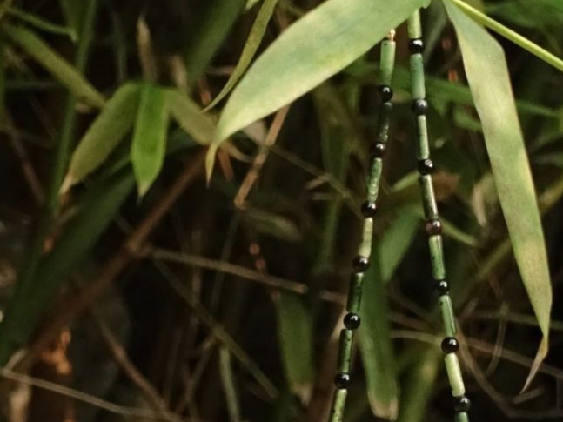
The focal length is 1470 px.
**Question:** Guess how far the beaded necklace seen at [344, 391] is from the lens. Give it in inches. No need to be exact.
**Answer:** Around 18 in

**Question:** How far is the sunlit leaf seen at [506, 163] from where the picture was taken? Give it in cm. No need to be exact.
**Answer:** Around 43 cm

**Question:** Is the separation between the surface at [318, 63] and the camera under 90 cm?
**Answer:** Yes

